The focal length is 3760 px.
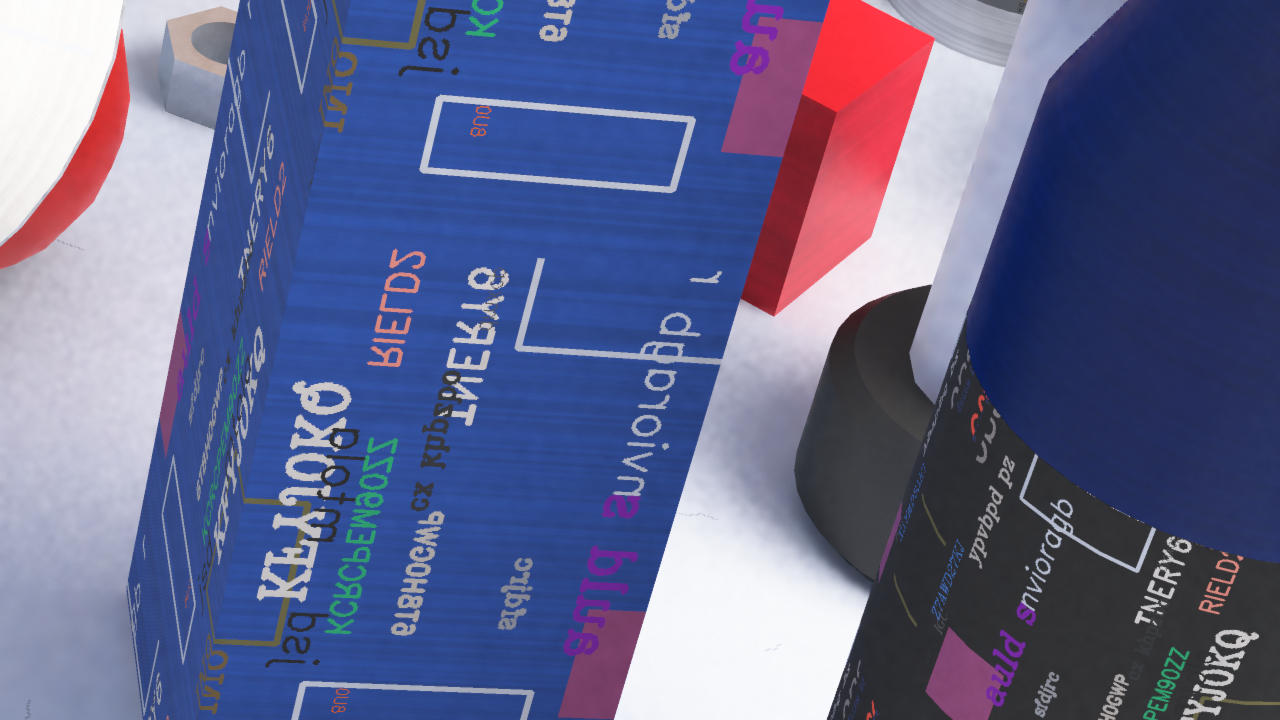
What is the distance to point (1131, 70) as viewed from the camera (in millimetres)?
491

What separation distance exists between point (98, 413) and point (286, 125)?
16.9cm

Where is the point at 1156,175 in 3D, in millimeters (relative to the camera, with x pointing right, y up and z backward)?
(66, 24, -483)

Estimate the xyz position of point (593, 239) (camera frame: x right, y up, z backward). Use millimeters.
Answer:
(-7, 18, -551)

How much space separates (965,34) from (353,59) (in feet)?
1.272

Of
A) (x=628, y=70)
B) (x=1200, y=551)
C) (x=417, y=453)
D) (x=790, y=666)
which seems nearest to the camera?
(x=1200, y=551)

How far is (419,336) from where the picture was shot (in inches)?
21.88

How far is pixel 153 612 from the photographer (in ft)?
2.105

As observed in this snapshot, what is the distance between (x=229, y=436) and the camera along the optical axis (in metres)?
0.584

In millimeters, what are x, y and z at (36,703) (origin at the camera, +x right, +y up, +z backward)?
(-103, -59, -644)

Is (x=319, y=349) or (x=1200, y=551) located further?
(x=319, y=349)

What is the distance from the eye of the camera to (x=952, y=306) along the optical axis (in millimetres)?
705

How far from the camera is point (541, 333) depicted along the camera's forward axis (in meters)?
0.560

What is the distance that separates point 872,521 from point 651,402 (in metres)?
0.149

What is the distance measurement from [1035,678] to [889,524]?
0.191 m

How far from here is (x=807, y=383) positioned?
0.771 meters

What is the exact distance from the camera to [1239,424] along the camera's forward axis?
48.7cm

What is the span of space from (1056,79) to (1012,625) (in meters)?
0.075

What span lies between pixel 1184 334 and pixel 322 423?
14.2 centimetres

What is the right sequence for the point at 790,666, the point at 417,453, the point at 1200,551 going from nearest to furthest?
the point at 1200,551, the point at 417,453, the point at 790,666

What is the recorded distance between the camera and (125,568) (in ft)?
2.221

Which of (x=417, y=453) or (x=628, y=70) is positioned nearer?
(x=628, y=70)
